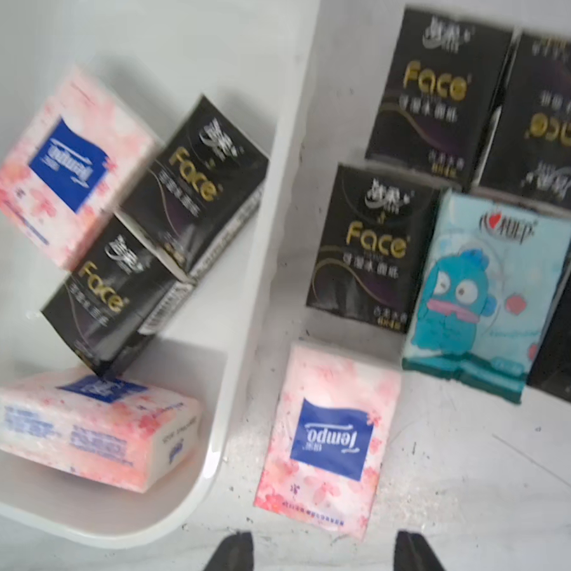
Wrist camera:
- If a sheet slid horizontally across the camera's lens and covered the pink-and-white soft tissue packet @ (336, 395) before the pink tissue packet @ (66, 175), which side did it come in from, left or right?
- Right
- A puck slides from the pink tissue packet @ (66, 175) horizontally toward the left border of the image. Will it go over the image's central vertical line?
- No
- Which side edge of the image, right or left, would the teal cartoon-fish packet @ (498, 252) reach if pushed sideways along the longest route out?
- Left
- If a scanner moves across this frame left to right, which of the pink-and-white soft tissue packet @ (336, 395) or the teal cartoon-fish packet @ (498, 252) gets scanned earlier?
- The pink-and-white soft tissue packet
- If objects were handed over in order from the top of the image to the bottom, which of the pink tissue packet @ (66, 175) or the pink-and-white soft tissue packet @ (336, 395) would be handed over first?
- The pink tissue packet
